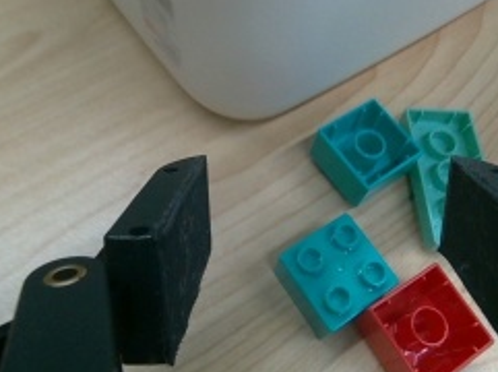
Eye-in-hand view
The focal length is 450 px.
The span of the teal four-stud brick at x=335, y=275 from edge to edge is 3.5 cm.
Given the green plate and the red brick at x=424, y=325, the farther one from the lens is the green plate.
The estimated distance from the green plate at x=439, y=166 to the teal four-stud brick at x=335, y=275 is 7.1 cm.
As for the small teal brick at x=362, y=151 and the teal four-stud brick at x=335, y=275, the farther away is the small teal brick.
